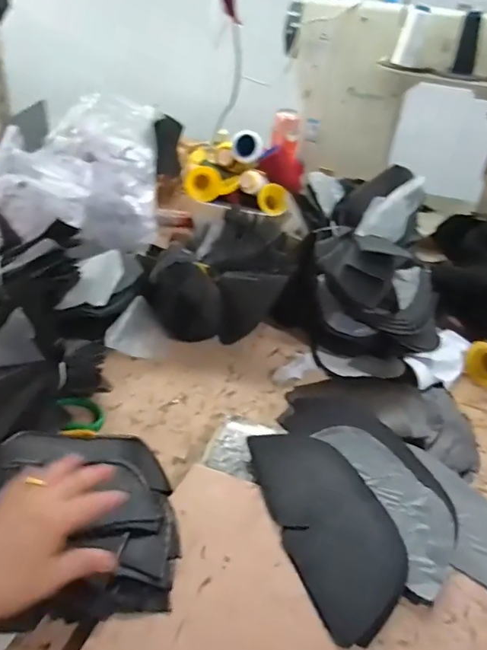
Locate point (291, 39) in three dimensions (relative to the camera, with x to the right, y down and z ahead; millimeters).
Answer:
(99, -585, 979)

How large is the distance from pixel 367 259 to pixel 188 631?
47.2 cm

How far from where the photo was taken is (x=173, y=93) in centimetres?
161.1

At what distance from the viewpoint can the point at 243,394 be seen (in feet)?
2.198

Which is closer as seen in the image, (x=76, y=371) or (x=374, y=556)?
(x=374, y=556)

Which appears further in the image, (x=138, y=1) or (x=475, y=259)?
(x=138, y=1)

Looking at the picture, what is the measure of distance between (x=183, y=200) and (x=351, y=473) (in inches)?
29.53

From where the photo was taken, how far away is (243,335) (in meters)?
0.744

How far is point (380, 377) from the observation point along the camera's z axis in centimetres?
67.1

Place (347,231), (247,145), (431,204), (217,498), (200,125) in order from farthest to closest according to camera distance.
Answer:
(200,125) → (431,204) → (247,145) → (347,231) → (217,498)

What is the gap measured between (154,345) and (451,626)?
19.04 inches

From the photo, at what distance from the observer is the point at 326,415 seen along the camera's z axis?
23.55 inches

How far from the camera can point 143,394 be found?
66.6 centimetres

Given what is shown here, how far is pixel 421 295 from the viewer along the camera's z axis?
0.739m

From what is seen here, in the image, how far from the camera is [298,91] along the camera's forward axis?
1011 millimetres

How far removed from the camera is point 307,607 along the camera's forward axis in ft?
1.423

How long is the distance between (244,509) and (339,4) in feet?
2.968

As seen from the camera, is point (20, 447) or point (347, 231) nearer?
point (20, 447)

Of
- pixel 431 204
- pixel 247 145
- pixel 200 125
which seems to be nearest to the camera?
pixel 247 145

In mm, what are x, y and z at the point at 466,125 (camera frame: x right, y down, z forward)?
(477, -428, 1011)

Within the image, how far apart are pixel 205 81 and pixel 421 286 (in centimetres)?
122.9

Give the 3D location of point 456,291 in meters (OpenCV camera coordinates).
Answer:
(0.334, -0.052, 0.753)

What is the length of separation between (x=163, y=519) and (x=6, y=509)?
5.61 inches
